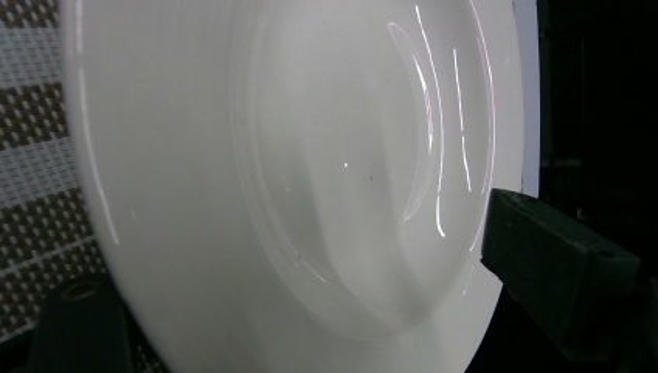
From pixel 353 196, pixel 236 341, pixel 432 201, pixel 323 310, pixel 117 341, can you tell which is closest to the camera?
pixel 117 341

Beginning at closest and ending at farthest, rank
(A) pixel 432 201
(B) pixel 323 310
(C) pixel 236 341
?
(C) pixel 236 341
(B) pixel 323 310
(A) pixel 432 201

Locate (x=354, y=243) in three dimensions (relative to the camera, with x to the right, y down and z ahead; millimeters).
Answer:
(10, 22, 127)

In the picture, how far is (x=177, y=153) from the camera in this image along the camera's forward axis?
2.45 inches

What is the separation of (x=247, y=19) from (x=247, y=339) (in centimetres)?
7.6

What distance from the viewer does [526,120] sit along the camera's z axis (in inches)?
12.44

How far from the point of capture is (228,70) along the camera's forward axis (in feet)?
0.24

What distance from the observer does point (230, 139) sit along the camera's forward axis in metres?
0.07

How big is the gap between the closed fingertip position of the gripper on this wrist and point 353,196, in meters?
0.02

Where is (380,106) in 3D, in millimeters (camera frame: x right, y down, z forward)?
(22, -34, 143)

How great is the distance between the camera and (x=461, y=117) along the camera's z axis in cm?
17.5

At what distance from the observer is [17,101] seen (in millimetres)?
68

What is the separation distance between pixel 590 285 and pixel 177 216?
84 millimetres

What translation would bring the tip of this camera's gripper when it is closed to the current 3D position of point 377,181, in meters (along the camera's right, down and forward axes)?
(0.012, -0.009, 0.028)

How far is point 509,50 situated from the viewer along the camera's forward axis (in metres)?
0.18

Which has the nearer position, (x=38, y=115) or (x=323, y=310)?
(x=38, y=115)

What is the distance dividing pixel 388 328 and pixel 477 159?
0.348 feet

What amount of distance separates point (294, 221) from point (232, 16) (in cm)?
6.1

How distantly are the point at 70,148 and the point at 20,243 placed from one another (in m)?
0.02

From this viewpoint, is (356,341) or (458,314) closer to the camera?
(356,341)

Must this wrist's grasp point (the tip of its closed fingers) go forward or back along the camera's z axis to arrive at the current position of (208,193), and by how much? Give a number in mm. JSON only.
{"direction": "back", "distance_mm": 44}

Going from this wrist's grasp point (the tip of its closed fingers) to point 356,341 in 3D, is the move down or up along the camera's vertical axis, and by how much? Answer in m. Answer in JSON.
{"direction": "down", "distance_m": 0.040}

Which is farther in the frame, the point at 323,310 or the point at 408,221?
the point at 408,221

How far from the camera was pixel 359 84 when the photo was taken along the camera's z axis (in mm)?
133

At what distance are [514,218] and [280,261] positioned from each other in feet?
0.21

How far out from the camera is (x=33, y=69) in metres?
0.07

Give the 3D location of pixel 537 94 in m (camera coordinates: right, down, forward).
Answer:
(0.210, -0.092, 0.336)
